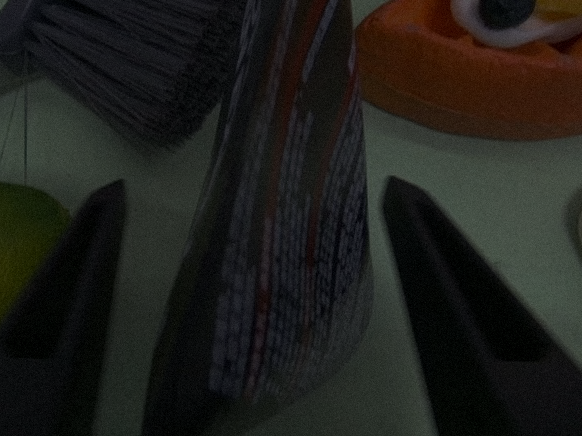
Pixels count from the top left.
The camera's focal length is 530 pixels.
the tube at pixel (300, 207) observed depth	2.7 inches
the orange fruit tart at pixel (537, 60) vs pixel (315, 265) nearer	pixel (315, 265)
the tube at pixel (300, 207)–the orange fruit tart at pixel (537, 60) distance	4.6 inches
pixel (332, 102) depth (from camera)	3.0 inches
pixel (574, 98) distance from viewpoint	6.4 inches
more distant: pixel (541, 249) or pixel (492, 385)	pixel (541, 249)
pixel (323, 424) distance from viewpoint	6.0 inches
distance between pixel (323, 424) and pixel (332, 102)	4.2 inches
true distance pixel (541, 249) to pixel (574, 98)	1.8 inches
